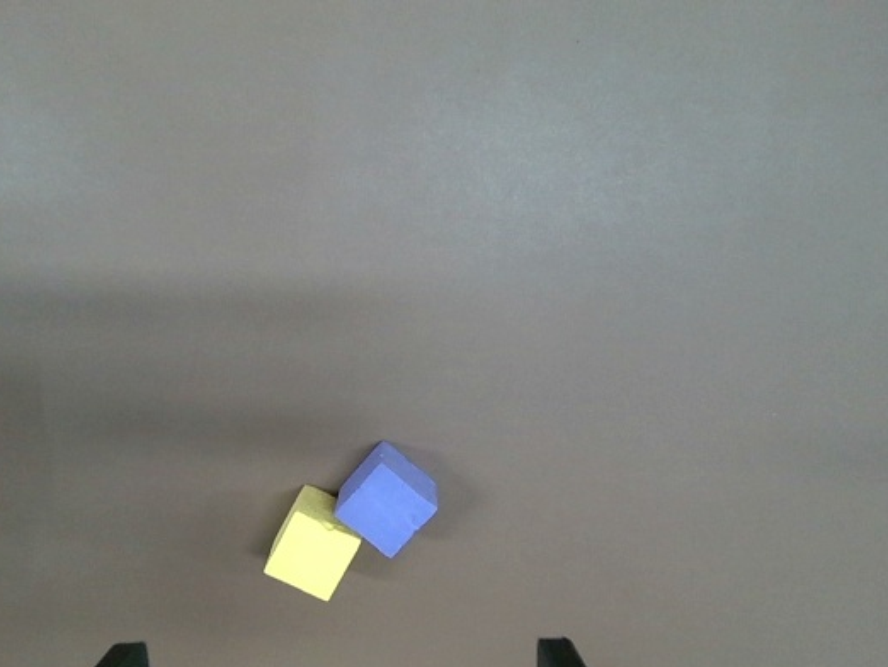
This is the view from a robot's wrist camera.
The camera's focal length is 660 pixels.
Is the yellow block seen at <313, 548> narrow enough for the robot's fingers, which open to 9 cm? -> Yes.
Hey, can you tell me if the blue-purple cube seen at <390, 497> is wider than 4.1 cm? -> Yes.
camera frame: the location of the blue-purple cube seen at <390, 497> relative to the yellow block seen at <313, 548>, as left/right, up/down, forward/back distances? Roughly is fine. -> 6 cm right, 4 cm up, 1 cm back.
